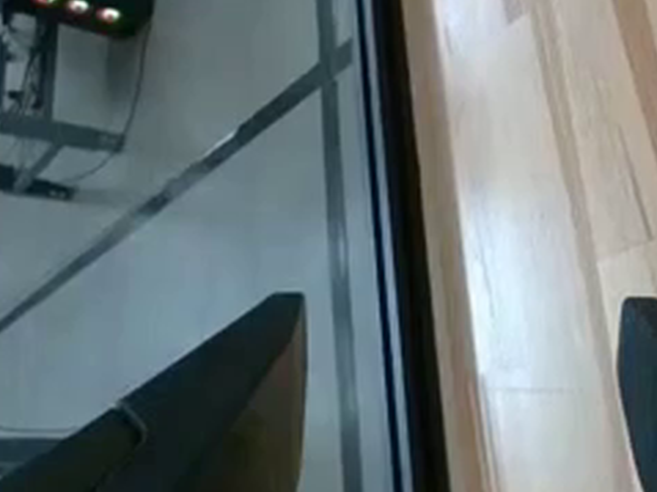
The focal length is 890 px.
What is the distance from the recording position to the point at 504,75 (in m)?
0.39

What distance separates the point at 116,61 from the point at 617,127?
3.67 m

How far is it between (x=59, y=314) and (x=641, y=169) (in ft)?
12.72

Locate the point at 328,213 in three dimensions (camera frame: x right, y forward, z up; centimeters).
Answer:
(0.4, 217.6, 8.2)

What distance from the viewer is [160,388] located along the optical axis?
0.08 m

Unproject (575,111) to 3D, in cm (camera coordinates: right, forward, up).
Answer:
(9.9, 34.6, 5.4)

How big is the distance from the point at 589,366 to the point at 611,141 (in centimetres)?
8.5

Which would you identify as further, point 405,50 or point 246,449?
point 405,50

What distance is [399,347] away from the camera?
0.40 meters

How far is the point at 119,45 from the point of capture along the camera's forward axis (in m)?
3.78

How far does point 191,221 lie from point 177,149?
13.10 inches

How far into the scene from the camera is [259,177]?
2.53m

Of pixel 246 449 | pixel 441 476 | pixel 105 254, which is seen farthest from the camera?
pixel 105 254

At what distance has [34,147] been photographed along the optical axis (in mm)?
3823

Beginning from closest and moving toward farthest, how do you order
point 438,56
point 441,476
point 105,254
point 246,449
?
point 246,449 → point 441,476 → point 438,56 → point 105,254

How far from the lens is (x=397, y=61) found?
450 millimetres

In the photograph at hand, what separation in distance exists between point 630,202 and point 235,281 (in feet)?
7.51

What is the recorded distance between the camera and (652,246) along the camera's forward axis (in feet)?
1.01

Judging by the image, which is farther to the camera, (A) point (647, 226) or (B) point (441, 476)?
(B) point (441, 476)

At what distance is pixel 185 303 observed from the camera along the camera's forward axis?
284.2 centimetres

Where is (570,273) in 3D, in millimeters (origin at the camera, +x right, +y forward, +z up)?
(94, 340, -11)

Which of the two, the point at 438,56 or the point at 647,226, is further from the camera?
the point at 438,56

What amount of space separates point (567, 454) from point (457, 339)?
0.259 feet
